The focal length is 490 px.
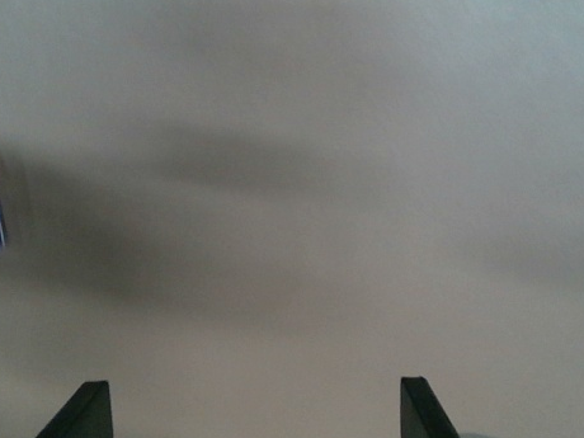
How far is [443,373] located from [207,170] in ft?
0.824

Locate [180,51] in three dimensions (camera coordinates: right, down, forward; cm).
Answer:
(-7.6, -11.4, 33.1)

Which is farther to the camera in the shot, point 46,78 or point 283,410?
point 283,410

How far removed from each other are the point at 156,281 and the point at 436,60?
274 millimetres

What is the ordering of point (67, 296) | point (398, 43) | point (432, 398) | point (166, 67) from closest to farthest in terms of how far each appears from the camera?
point (432, 398), point (398, 43), point (166, 67), point (67, 296)

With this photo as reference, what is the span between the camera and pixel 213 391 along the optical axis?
45.0 cm

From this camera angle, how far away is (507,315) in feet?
1.231

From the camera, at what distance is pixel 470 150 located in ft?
1.084

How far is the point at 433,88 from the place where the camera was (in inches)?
12.50

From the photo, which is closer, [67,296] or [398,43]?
[398,43]

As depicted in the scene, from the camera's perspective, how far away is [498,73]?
30.8cm

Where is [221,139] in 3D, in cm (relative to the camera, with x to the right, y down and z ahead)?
(-5.1, -5.8, 35.2)

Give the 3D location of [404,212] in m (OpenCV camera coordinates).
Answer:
(0.081, -0.005, 0.355)

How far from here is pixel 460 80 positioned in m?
0.313

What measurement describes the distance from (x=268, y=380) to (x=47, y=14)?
33.6 centimetres

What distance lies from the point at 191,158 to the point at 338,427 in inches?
10.73

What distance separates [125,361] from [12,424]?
0.172m

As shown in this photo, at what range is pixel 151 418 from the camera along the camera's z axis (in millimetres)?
475

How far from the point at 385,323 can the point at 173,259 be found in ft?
0.583

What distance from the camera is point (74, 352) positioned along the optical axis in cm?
45.6

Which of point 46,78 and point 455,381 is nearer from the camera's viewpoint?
point 46,78

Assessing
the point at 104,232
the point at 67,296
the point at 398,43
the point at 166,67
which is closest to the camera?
the point at 398,43

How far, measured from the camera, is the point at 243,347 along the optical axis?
0.425m
